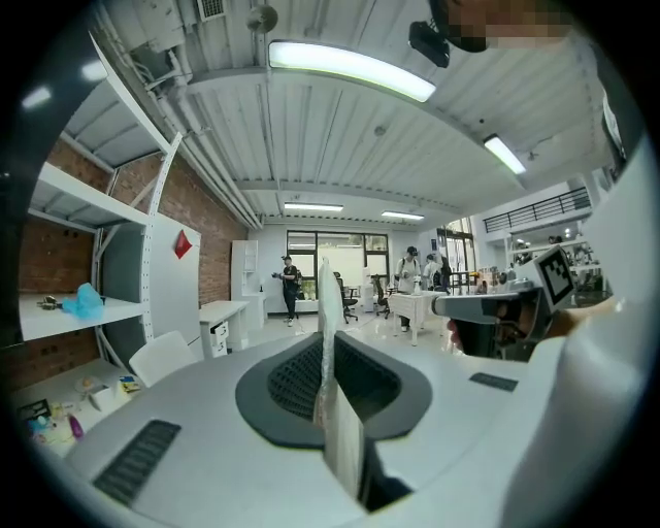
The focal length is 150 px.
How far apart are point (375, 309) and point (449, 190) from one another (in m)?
3.761

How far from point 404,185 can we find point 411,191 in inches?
13.97

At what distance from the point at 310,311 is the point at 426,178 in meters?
4.358

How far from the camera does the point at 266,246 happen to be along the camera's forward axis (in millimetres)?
4336

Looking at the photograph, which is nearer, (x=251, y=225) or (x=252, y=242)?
(x=252, y=242)

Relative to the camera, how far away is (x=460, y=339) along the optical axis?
15.4cm

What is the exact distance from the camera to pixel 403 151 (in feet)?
6.185

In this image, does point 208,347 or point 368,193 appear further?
point 368,193

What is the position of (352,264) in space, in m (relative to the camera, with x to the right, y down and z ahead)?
(0.764, 0.149, 5.136)

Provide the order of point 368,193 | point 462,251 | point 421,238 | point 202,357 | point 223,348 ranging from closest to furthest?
1. point 202,357
2. point 223,348
3. point 368,193
4. point 462,251
5. point 421,238

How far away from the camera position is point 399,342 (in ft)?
7.536

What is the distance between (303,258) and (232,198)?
281.9 centimetres

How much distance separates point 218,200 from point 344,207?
9.742 ft

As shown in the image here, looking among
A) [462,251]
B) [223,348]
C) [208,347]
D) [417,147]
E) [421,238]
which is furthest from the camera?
[421,238]

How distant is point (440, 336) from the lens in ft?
7.411

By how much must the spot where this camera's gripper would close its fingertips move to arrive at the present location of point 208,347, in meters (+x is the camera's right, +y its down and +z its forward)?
(-1.207, 0.815, 1.086)

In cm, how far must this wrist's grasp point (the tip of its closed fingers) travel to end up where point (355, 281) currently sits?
508.5

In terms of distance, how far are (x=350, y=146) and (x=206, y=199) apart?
226.8cm

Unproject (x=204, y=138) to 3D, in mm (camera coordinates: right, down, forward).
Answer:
(-1243, -1214, 1053)

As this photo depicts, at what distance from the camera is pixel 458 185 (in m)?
2.544

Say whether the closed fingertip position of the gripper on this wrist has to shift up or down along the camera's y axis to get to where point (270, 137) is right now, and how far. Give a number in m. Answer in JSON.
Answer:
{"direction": "up", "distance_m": 1.626}

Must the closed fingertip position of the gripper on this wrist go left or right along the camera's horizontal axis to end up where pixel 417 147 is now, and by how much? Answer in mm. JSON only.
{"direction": "right", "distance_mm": 1259}

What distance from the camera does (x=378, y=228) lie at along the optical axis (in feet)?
17.318

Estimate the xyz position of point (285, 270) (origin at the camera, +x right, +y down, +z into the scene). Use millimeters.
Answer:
(-1085, 262, 3721)

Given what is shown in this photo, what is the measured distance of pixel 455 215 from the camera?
3.790 metres

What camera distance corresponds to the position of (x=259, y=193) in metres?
3.028

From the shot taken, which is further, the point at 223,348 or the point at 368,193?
the point at 368,193
